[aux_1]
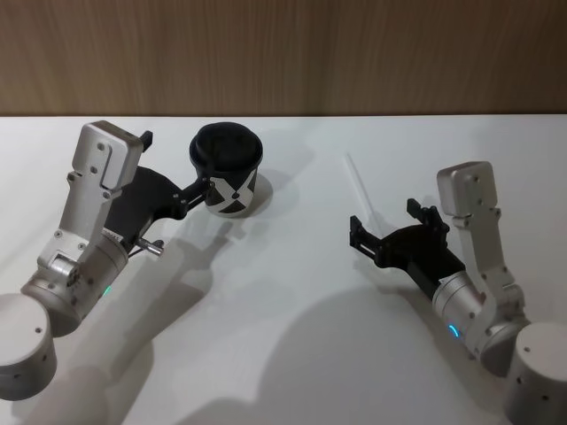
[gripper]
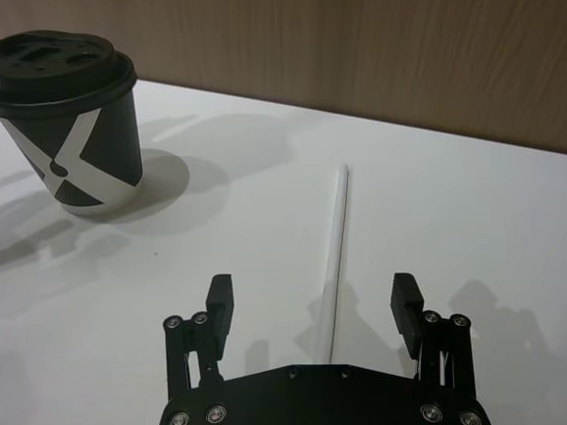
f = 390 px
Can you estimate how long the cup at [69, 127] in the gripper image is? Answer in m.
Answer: 0.117 meters
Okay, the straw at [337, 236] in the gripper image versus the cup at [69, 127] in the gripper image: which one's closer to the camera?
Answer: the cup
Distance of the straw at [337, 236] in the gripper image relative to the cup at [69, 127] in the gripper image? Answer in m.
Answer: 0.184 meters
